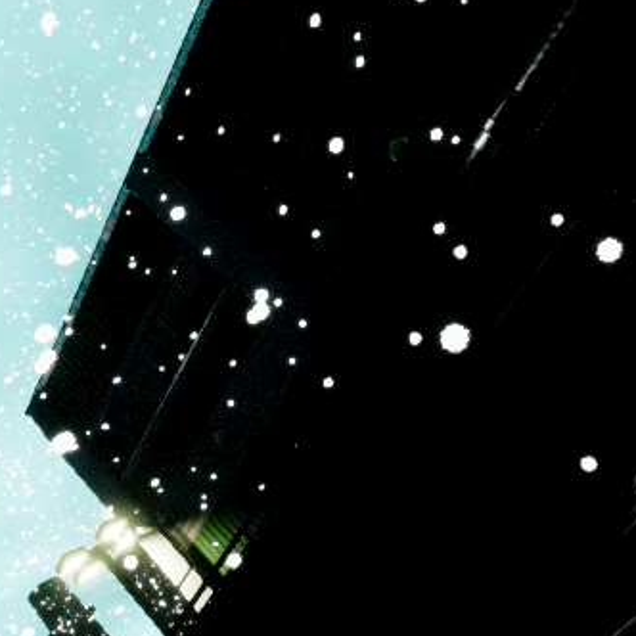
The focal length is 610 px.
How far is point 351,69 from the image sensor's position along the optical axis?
44.9 feet

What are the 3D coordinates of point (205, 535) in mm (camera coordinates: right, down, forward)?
(-3045, 5907, 16001)

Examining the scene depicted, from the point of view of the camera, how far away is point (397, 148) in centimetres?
1286

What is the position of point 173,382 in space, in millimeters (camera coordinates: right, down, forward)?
(-3869, 1791, 16442)

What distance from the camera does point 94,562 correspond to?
17.0 metres

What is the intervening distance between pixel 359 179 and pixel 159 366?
748cm

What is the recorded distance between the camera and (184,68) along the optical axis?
16.0 m

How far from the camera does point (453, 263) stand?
12.5m

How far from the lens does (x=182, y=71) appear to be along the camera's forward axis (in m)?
16.0

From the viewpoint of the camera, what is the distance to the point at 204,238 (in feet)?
51.0

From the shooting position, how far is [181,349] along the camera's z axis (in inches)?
648

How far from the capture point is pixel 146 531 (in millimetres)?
16833

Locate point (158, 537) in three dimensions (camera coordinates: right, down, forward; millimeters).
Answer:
(-4494, 6175, 16616)
